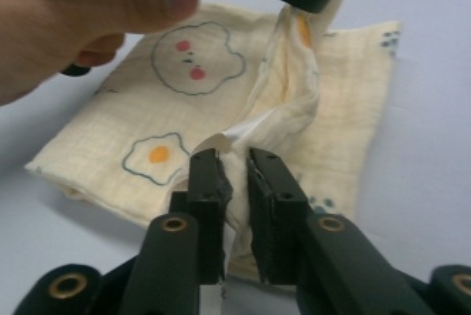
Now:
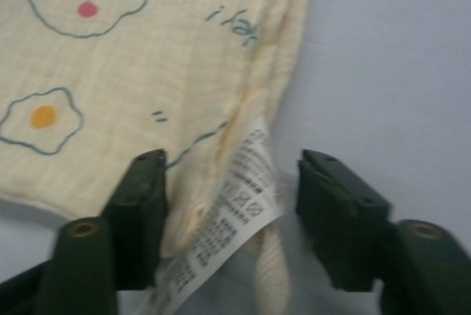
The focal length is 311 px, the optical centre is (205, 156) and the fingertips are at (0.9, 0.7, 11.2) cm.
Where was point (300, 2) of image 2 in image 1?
[384, 66]
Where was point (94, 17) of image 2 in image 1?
[202, 80]
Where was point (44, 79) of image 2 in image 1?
[162, 125]
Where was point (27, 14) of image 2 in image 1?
[151, 76]
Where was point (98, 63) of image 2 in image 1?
[204, 115]
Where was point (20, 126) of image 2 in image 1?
[141, 160]
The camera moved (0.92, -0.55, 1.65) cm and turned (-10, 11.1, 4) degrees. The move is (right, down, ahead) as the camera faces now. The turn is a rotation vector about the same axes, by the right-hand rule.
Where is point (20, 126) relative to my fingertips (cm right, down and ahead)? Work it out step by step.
Match in image 1: (141, 160)
Lens distortion: small
With the camera's turn undone = (141, 160) rotated by (10, -11.1, -4) degrees = (72, 111)
Parallax in x = 72 - 20 = 52 px
Pixels from centre = 72 - 205 = -133 px
Depth = (focal length * move right - pixels from centre * move ahead) / parallax = (311 * 0.92 - (-133) * 1.65) / 52 = (286.12 - (-219.45)) / 52 = 505.57 / 52 = 9.7 cm
Right of the camera = (x - centre x) * depth / focal length = (20 - 205) * 9.7 / 311 = -5.8 cm
Down from the camera = (y - centre y) * depth / focal length = (126 - 156) * 9.7 / 311 = -0.9 cm
From the fingertips = (right, down, depth) - fingertips = (-5.8, -0.9, 9.7) - (0.9, 0.7, 11.2) = (-6.7, -1.6, -1.5) cm
Would the fingertips close on that exact spot? no
